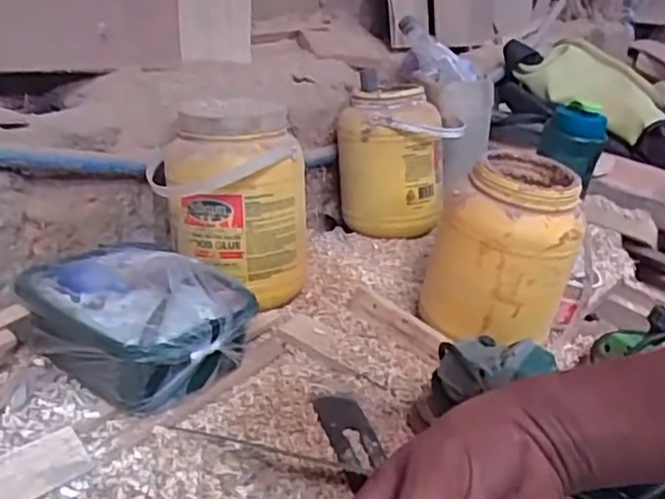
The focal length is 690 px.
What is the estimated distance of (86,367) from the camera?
60.2 centimetres

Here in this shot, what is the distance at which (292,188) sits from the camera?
0.78 m

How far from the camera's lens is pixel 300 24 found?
3.925 ft

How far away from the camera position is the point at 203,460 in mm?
578

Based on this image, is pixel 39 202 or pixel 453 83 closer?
pixel 39 202

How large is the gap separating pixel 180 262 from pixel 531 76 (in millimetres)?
1005

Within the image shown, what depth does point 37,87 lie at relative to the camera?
2.669 ft

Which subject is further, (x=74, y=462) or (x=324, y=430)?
(x=324, y=430)

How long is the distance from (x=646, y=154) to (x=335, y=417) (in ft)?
2.98

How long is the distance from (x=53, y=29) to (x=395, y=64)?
0.63 meters

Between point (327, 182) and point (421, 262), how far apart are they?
0.24 meters

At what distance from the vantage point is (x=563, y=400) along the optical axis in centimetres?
36.5

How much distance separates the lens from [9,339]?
59.3 centimetres

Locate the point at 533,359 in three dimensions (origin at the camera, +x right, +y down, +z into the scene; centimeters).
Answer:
(17.7, 9.6, 60.0)

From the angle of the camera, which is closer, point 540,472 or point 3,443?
point 540,472

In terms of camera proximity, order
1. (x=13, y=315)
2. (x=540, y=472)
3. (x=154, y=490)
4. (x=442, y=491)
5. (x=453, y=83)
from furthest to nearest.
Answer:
(x=453, y=83), (x=13, y=315), (x=154, y=490), (x=540, y=472), (x=442, y=491)

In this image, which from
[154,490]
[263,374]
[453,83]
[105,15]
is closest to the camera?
[154,490]

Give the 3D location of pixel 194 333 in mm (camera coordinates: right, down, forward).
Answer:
(-119, 72, 597)

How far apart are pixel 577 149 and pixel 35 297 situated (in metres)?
0.74

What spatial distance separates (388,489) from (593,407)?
0.381 ft

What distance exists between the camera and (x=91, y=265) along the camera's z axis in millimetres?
682

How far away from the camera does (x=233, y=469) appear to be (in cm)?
57.7

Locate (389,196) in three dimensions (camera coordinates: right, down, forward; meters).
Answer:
(0.084, -0.078, 1.014)
